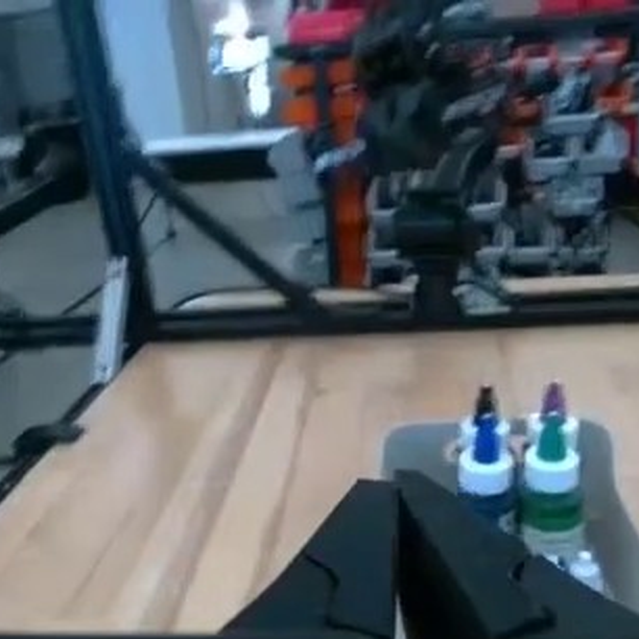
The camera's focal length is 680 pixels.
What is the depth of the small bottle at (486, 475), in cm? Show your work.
Real span ≈ 2.8 cm
Opposite edges: (457, 478), (512, 473)
Apparent span = √((512 - 457)² + (478 - 473)²) = 55 px
Distance from the camera = focal length × real span / apparent span = 680 × 2.8 / 55 = 34.6 cm
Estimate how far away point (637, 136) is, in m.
2.107
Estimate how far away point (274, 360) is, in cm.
74.9
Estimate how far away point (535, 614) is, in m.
0.062
